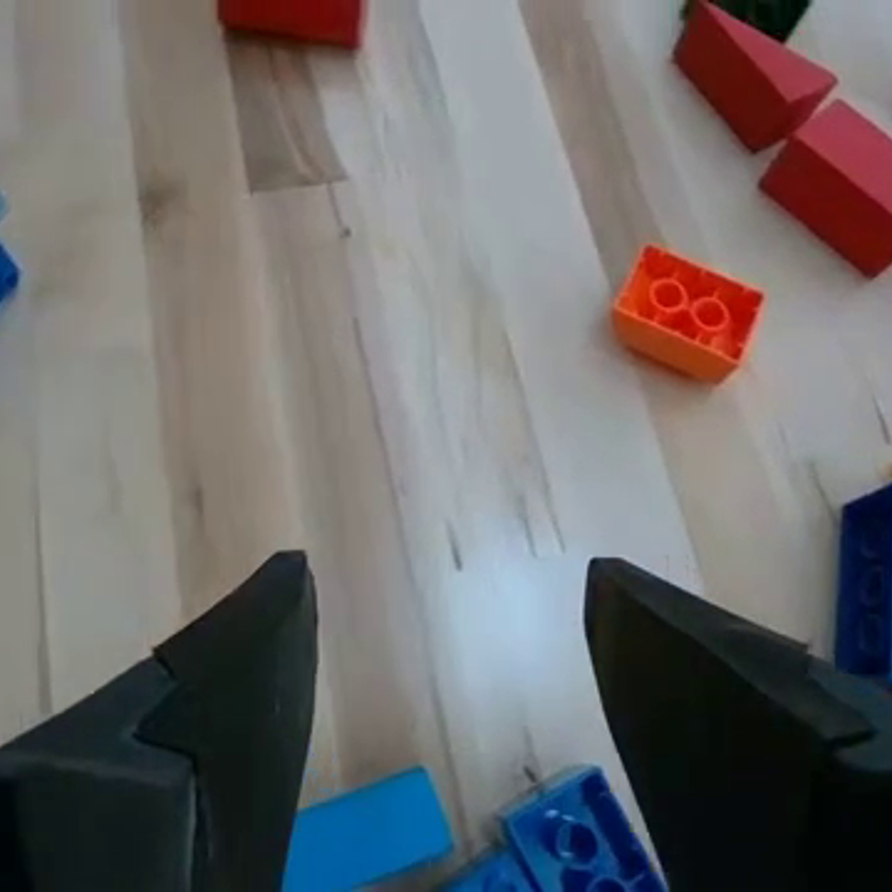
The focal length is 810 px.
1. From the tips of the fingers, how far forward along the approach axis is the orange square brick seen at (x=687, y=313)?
190 mm
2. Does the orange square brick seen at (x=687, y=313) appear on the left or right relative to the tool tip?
right
